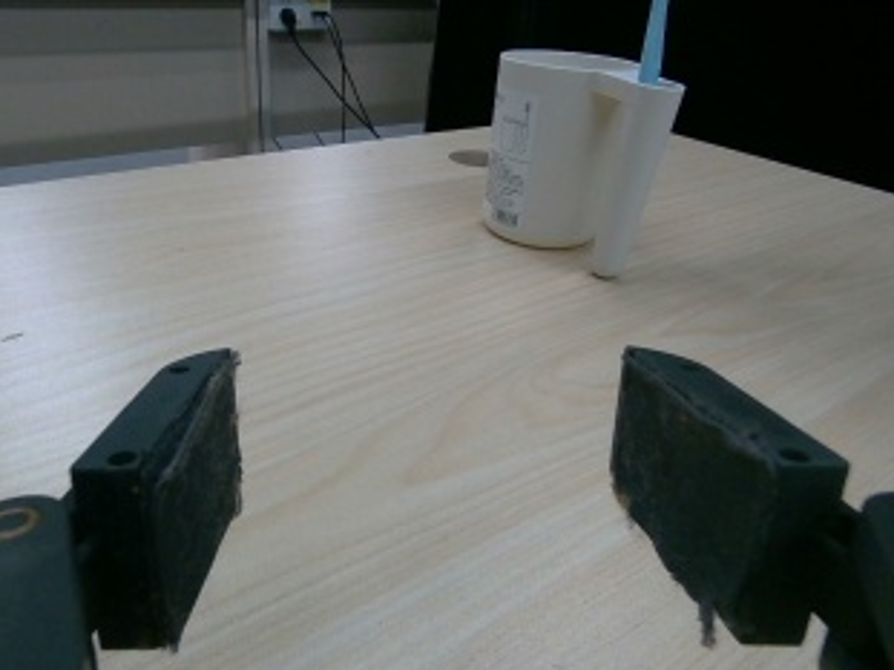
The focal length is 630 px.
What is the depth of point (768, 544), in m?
0.07
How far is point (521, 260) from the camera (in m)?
0.35
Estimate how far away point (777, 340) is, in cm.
29.0
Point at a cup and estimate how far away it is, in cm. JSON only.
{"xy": [584, 122], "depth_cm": 31.5}
